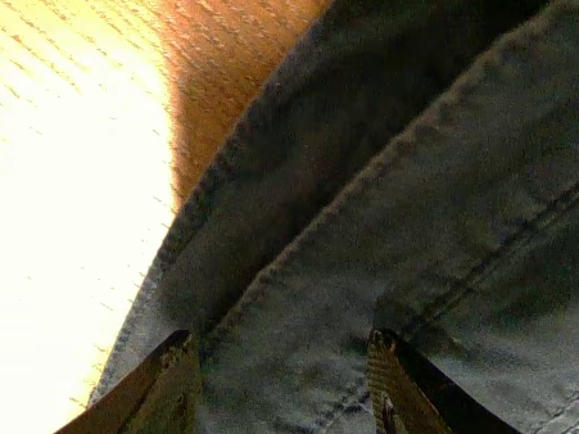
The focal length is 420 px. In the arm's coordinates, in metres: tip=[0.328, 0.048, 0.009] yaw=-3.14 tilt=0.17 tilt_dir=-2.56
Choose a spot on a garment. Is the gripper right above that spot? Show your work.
Garment: at (442, 197)
Going straight down, the gripper lands at: (273, 312)
Gap right in the image ≈ 0.042 m
Gap up in the image ≈ 0.031 m
Image right, in the arm's axes = (cos(yaw), sin(yaw)) = (cos(-3.14), sin(-3.14)) = (-1.000, -0.002)
Image up, in the arm's axes = (-sin(yaw), cos(yaw)) = (0.002, -1.000)
Move = gap right · image right + gap up · image up = 0.042 · (-1.000, -0.002) + 0.031 · (0.002, -1.000) = (-0.042, -0.031) m
Goal = tip + move = (0.328, 0.048) + (-0.042, -0.031) = (0.286, 0.017) m
Length of the move = √((-0.042)² + (-0.031)²) = 0.052 m
Lined up (within 0.02 m)? 0.052 ≥ 0.02, so no
